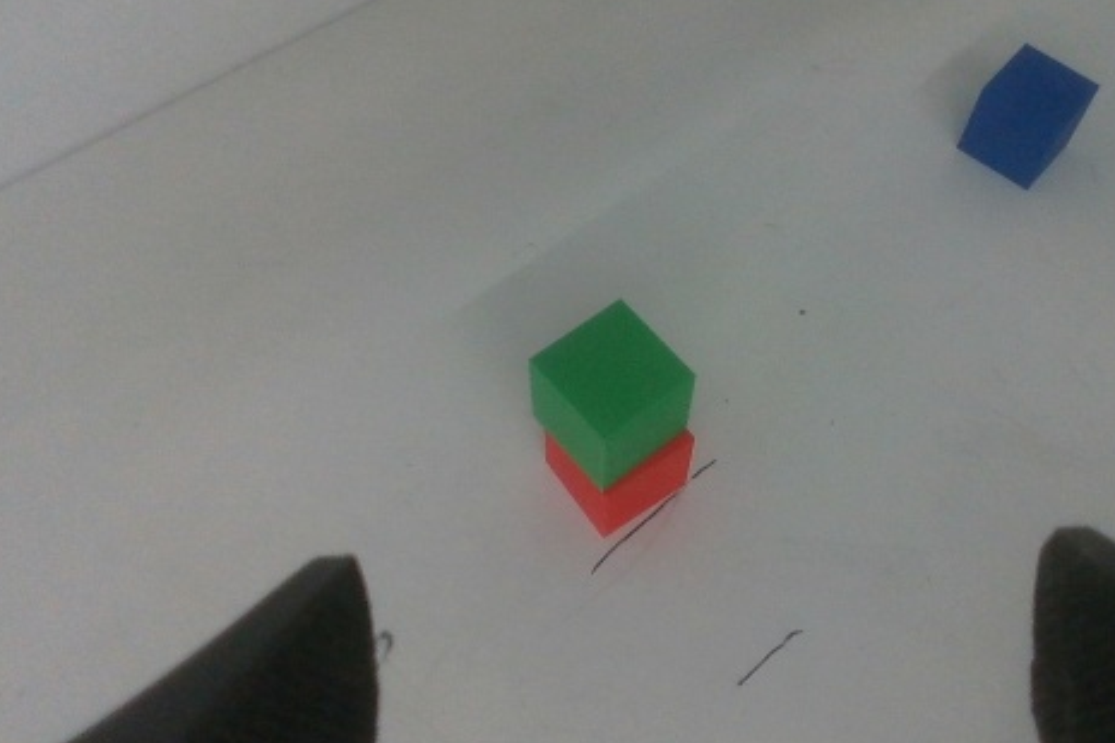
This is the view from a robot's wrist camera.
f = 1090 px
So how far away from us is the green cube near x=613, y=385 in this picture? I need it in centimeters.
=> 42.5
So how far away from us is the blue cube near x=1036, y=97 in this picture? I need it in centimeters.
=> 61.5
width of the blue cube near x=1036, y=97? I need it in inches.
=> 2.2
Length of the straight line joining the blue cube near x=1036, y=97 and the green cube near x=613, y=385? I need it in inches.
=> 13.2
